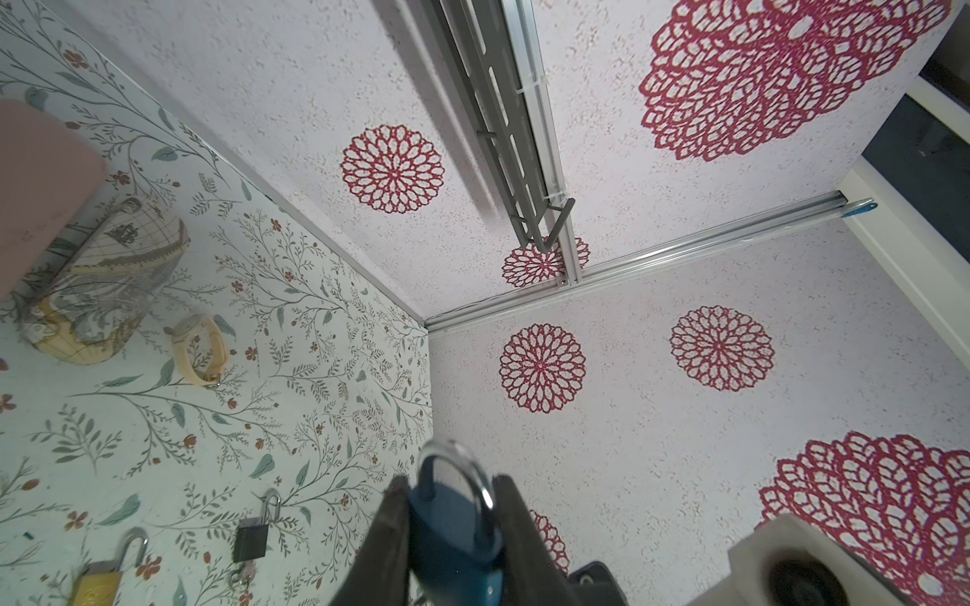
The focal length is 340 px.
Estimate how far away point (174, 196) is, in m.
0.386
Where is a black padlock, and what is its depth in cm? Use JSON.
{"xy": [250, 535], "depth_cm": 35.7}
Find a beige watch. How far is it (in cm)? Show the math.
Location: (200, 322)
Edges: (194, 314), (204, 386)
Apparent size = √((204 - 194)² + (386 - 314)²) = 73 px
True size ≈ 7.3 cm
Distance from the camera = focal length · true size / apparent size = 340 · 7.3 / 73 = 34.0 cm
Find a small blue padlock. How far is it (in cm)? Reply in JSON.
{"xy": [456, 546], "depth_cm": 6.8}
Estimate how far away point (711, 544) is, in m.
0.577
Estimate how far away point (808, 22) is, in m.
0.422
